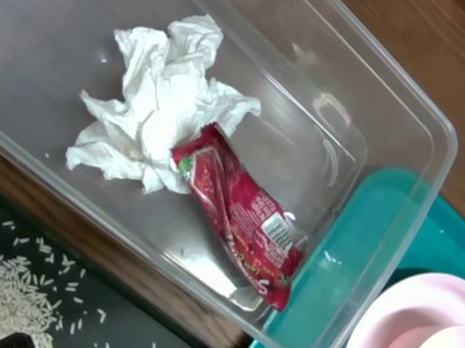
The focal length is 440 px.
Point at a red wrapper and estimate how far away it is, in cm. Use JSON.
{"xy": [246, 214], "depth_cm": 31.0}
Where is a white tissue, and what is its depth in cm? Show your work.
Position in the image: (176, 103)
Opposite edges: (143, 186), (198, 17)
Span in the image = sqrt((198 - 143)**2 + (186 - 17)**2) = 178 px
True span ~ 12.2 cm
Distance = focal length * true span / span in the image = 440 * 12.2 / 178 = 30.2 cm
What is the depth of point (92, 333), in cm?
29.9
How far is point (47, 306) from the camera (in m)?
0.290
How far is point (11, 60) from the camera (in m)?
0.290
